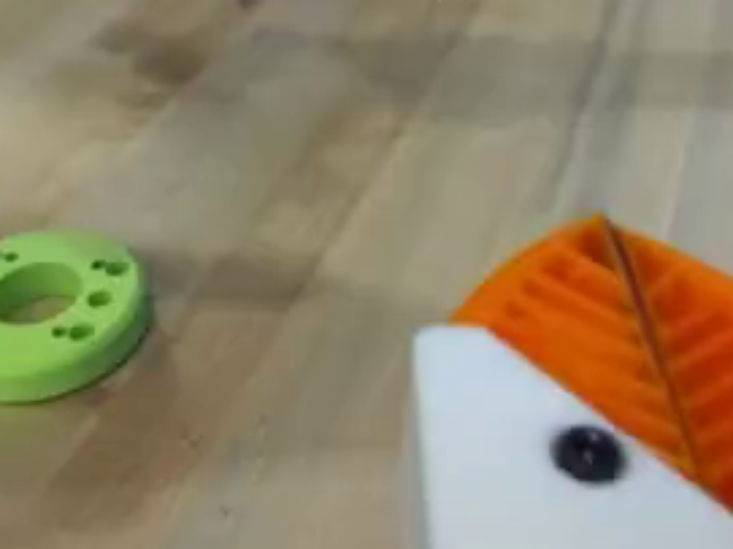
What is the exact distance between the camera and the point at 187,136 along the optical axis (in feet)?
1.744

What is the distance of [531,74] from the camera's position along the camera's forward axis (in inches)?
22.52

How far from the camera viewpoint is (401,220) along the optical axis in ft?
1.540

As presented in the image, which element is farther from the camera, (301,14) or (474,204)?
(301,14)

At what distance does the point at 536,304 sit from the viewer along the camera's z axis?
0.148 metres

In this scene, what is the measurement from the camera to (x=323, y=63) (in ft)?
1.929

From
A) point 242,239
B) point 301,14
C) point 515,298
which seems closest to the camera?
point 515,298

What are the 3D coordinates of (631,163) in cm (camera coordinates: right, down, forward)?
(13.5, -5.7, 49.9)

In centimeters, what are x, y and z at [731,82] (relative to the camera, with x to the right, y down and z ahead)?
(20.9, -11.0, 55.7)

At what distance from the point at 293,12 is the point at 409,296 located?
0.956 ft

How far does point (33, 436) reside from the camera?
1.230 ft

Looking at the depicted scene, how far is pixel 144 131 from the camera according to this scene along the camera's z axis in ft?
1.756

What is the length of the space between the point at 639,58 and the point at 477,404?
505 millimetres

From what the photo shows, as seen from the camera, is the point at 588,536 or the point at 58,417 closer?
the point at 588,536

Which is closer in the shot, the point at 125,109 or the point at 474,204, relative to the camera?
the point at 474,204

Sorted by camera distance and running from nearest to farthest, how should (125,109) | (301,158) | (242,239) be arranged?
(242,239) < (301,158) < (125,109)

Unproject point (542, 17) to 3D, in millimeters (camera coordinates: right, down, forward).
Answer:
(113, -166, 627)

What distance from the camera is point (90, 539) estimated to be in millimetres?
340

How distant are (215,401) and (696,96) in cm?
32.9

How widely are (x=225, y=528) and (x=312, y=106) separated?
0.276 metres

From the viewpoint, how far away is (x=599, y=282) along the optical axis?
0.151 meters

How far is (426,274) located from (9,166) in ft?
0.766
